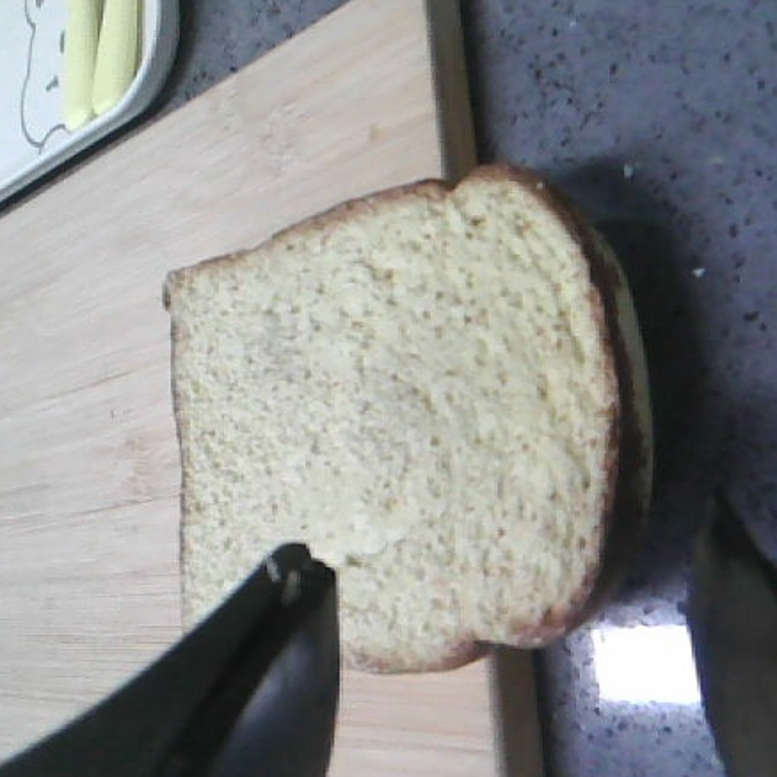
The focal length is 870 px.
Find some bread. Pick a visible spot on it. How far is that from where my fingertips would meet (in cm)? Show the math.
Where the fingertips would meet: at (511, 602), depth ≈ 11.7 cm
Bread: at (413, 390), depth ≈ 20.1 cm
Forward = object depth - fingertip depth = 20.1 - 11.7 = 8.4 cm
Right of the fingertips ≈ -2.0 cm
Down from the fingertips ≈ -2.5 cm
Straight-line distance = √(forward² + right² + down²) = √(8.4² + (-2.0)² + (-2.5)²) = 9.0 cm
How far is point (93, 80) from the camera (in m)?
0.350
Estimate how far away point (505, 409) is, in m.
0.185
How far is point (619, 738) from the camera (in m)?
0.198
